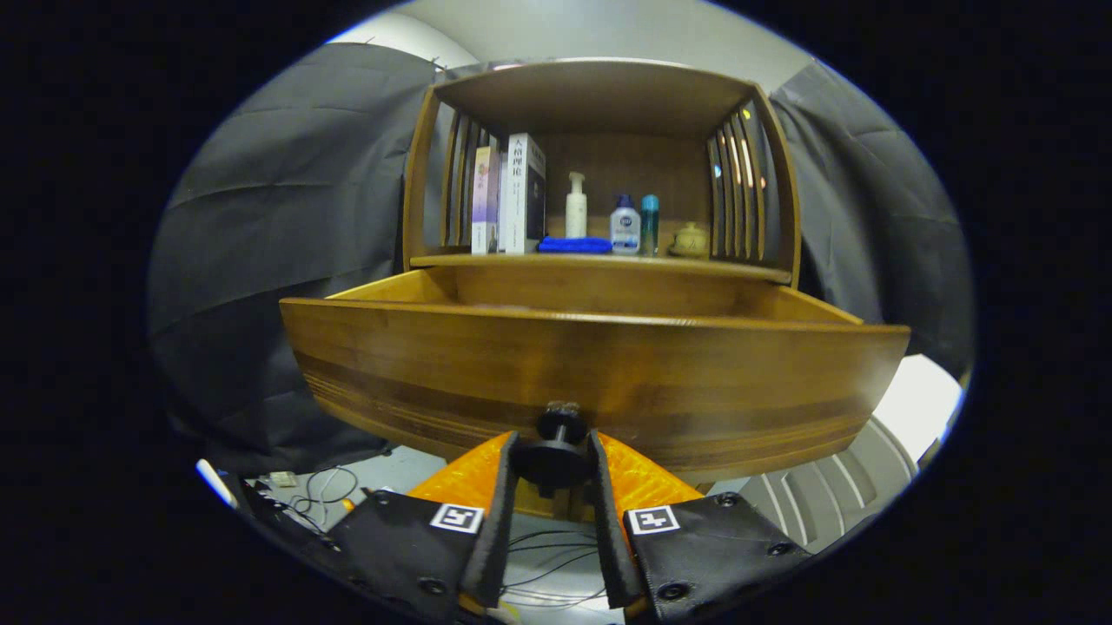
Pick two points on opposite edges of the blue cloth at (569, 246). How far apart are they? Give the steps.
True span ≈ 13.5 cm
Edge pixels: (538, 246), (612, 246)
Span in pixels = 612 − 538 = 74 px
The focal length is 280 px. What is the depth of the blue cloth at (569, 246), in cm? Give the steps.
Depth = focal length × true span ÷ span in pixels = 280 × 13.5 ÷ 74 = 51.1 cm
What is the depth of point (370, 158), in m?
0.681
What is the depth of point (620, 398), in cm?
13.9
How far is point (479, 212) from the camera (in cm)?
46.5
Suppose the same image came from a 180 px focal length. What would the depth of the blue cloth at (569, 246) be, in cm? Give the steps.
Depth = focal length × true span ÷ span in pixels = 180 × 13.5 ÷ 74 = 32.8 cm
